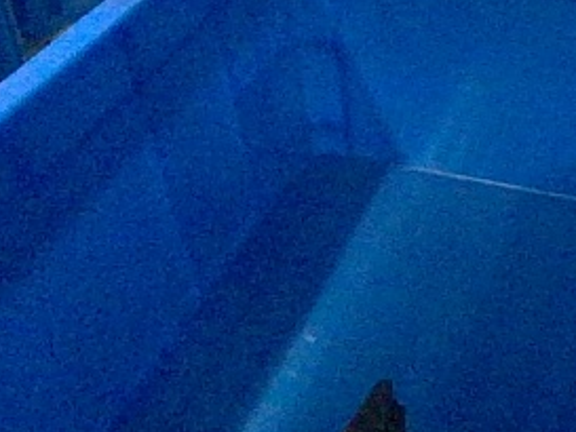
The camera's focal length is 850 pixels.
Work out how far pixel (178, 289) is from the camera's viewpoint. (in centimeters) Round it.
42 centimeters
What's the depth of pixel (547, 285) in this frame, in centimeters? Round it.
42 centimeters
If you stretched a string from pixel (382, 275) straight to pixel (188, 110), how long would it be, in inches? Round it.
5 inches
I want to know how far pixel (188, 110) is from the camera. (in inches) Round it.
16 inches
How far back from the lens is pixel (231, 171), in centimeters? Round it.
44 centimeters
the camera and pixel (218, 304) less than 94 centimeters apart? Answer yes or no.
Yes
